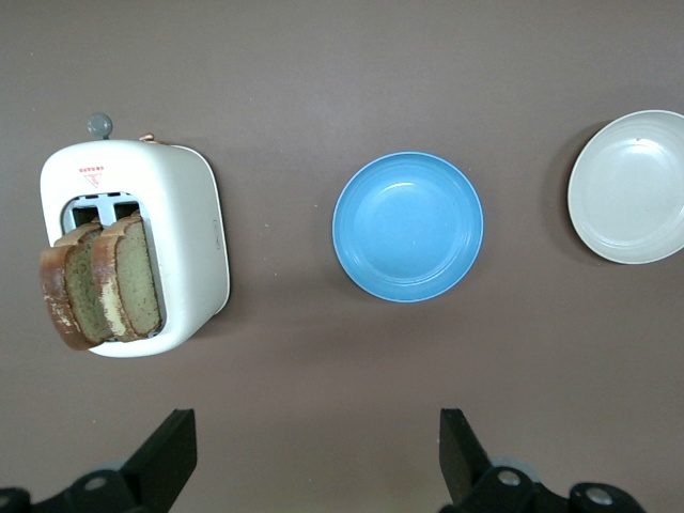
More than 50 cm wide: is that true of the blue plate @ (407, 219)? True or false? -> false
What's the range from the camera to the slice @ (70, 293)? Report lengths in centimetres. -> ~35 cm
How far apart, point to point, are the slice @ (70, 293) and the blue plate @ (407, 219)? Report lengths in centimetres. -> ~39 cm
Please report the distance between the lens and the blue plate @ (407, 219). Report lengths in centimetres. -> ~56 cm
